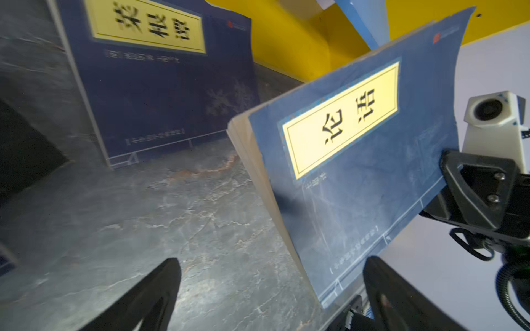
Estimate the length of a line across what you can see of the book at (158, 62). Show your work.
Actual size ≈ 18.6 cm
Edges: (78, 85), (250, 36)
Size in the image = √((250 - 78)² + (85 - 36)²) = 179 px
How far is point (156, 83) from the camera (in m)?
0.162
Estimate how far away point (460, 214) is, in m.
0.192
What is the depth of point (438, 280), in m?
0.585
